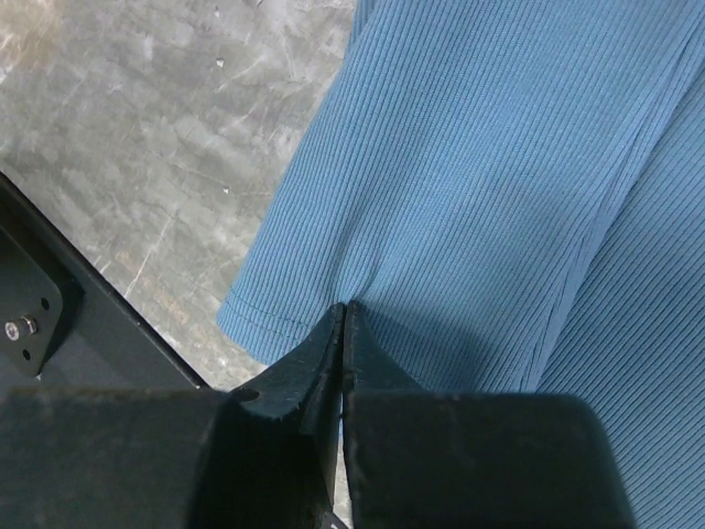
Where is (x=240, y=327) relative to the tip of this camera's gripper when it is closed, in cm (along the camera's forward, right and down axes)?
(0.7, -3.8, 0.5)

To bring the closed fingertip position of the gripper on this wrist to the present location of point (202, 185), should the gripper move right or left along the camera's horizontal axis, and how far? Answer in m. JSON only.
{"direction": "left", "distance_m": 0.056}

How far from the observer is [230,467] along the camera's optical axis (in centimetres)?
3.6

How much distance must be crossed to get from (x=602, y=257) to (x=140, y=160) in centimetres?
17.2

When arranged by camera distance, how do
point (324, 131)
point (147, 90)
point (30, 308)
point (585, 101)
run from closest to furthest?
point (585, 101)
point (324, 131)
point (147, 90)
point (30, 308)

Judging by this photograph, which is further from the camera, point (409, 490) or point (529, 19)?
point (529, 19)

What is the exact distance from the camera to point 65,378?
0.232 metres

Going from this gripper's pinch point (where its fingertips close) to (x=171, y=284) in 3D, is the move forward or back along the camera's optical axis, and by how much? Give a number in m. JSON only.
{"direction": "forward", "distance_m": 0.038}

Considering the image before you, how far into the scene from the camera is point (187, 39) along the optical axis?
0.154 m

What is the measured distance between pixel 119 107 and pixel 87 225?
0.060 m

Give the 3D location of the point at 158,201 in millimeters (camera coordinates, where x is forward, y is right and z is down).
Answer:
(178, -84, -25)

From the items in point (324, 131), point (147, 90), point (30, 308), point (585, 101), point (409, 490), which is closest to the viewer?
point (409, 490)

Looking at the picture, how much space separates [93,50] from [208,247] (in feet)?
0.305

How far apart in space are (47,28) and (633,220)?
230 millimetres

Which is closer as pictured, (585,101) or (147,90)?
(585,101)

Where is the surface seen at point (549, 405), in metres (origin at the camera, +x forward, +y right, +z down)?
(0.033, 0.014, 0.011)

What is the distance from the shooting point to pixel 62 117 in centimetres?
18.9

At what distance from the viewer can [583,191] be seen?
0.110 m

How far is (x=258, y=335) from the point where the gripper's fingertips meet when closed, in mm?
32

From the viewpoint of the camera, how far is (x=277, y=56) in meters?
0.142

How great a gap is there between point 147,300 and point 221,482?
7.21 inches

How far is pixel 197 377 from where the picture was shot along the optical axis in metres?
0.194

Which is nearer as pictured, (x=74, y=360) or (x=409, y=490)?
(x=409, y=490)

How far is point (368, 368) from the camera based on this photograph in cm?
9.0

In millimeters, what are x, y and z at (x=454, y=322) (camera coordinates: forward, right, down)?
(127, 27, 18)

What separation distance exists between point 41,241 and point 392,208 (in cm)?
18.8

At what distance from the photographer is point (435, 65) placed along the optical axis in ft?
0.390
